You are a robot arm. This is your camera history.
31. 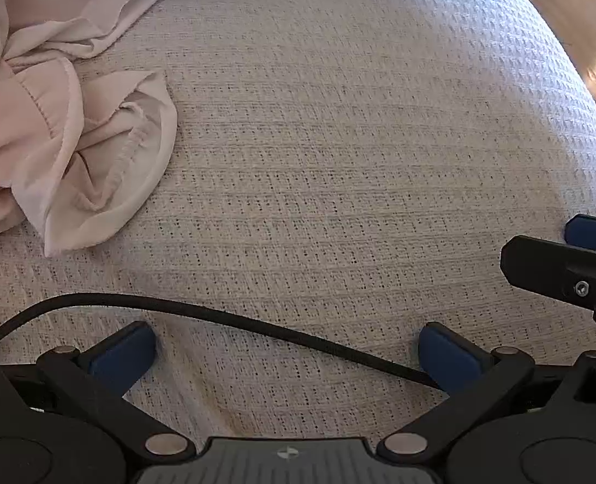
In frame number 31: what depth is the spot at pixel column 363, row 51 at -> 0.175 m
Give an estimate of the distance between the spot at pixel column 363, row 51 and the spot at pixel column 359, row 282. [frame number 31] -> 0.108 m
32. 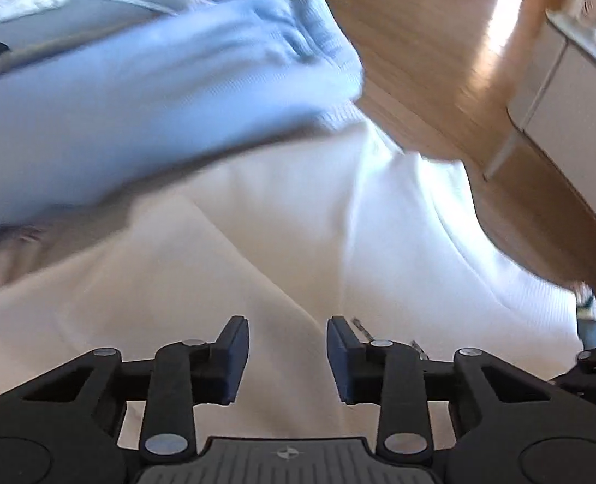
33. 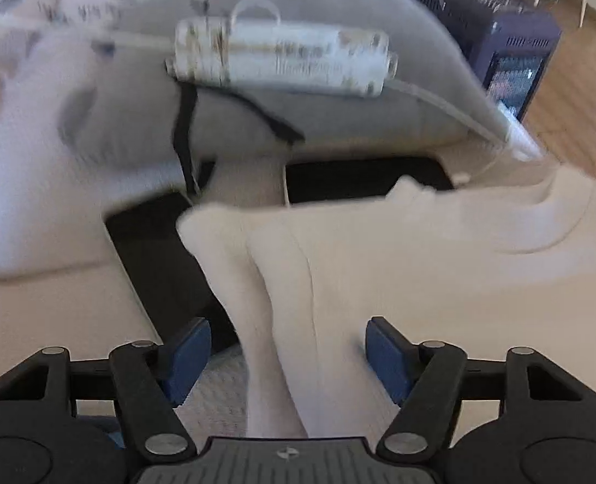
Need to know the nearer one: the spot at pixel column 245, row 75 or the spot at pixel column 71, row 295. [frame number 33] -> the spot at pixel column 71, row 295
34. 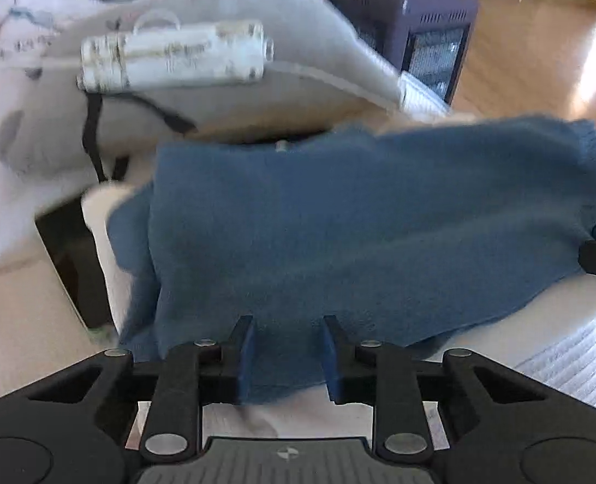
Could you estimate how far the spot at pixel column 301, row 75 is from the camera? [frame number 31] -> 0.165 m
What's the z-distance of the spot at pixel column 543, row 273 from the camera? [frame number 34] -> 0.184 m
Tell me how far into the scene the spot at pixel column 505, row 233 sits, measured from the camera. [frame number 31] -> 0.161 m
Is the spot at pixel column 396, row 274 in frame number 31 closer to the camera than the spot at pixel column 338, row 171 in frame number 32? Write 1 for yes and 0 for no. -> 1
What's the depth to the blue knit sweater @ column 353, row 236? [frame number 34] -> 0.189 m
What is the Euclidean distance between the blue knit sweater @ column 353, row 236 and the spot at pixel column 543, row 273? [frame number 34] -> 0.104 m
